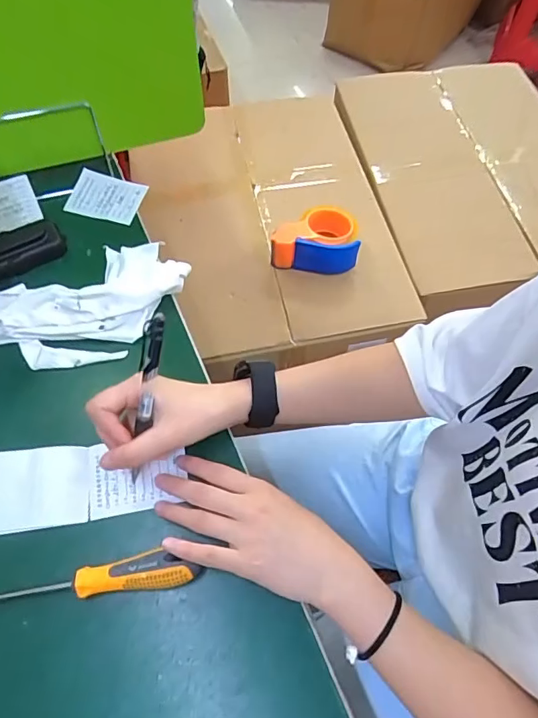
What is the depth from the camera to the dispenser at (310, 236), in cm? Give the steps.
Edges: (270, 241), (361, 241)
True size parallel to the image plane ≈ 15.2 cm
Apparent size = 361 - 270 = 91 px
Focal length ≈ 480 px
Depth = focal length · true size / apparent size = 480 · 15.2 / 91 = 80.2 cm
